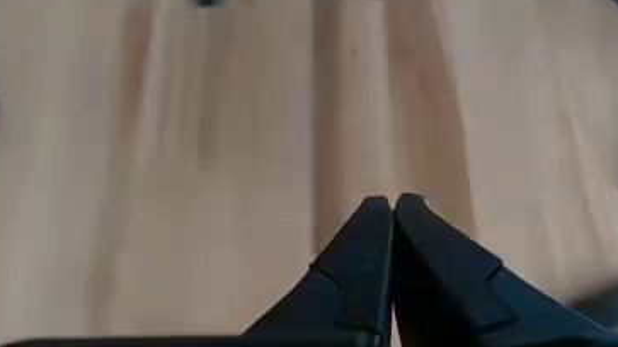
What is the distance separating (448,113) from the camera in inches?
12.27

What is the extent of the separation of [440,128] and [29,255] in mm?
212

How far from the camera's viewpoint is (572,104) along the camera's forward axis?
328 mm

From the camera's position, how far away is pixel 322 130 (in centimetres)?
29.5

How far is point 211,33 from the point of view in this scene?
0.304 meters

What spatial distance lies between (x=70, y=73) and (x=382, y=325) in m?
0.264

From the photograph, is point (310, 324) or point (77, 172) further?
point (77, 172)

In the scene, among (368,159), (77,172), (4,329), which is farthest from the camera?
(368,159)

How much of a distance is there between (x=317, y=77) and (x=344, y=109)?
0.024m

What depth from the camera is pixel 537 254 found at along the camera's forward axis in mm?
292

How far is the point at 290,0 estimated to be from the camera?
320 millimetres

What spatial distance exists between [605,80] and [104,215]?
0.995 ft

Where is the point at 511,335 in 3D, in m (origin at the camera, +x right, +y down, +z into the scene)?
(0.021, 0.017, 0.057)

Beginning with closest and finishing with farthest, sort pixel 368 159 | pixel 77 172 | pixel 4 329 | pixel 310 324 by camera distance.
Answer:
1. pixel 310 324
2. pixel 4 329
3. pixel 77 172
4. pixel 368 159

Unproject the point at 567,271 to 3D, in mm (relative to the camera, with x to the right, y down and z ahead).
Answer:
(138, 52, 291)

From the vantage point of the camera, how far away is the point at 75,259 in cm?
25.5

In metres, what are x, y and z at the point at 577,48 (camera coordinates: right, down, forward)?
(0.175, -0.081, 0.344)

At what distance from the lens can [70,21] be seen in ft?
0.960

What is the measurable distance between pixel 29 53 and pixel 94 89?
38 millimetres

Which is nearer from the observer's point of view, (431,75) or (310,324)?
(310,324)

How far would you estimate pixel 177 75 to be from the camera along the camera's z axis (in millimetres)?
292

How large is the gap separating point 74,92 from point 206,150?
0.236 ft

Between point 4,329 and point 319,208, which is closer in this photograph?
point 4,329
